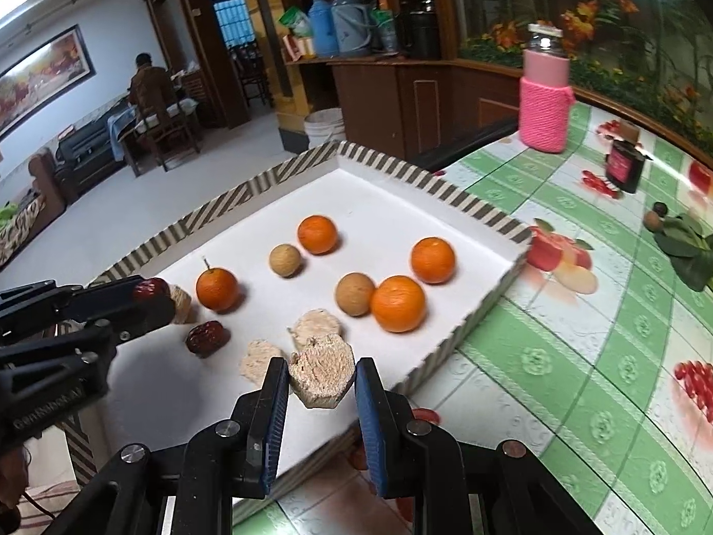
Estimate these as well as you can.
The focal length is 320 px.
With scissors working up from the picture's bottom, which of the beige fruit chunk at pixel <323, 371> or the brown round fruit at pixel <354, 290> do they reach first?
the beige fruit chunk
To focus on the brown round fruit at pixel <354, 290> instead of the beige fruit chunk, should a photographer set the lens farther or nearer?
farther
